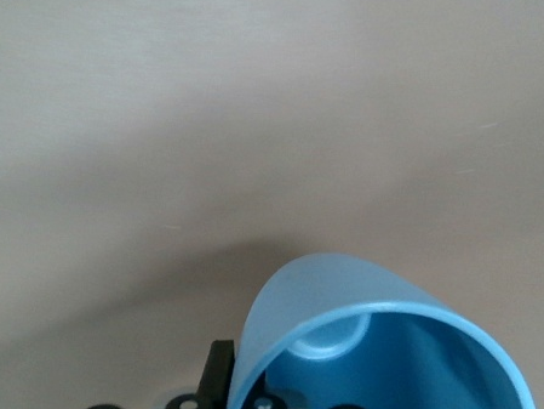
Between the surface at (379, 248) and the surface at (510, 288), what's the distance in centimetres?
Answer: approx. 10.5 cm
Between the cup at (410, 375) and the surface at (119, 131), what's the distance in centimetres?
Answer: approx. 18.6 cm
Between the surface at (534, 86) and the surface at (393, 192), what's the distance in centimetres?
Answer: approx. 11.1 cm
Between the surface at (525, 159) and the surface at (92, 188), what's the distance in centimetres?
Answer: approx. 26.7 cm
From where this photo was taken, how far away is the cup at (410, 375) in centimetres?
Answer: approx. 19.4 cm
Need depth of the surface at (92, 188) from the camera. Measure in centimetres.
Answer: approx. 25.6 cm
What depth does the camera see the surface at (379, 248) at in centimetres?
Answer: approx. 29.9 cm
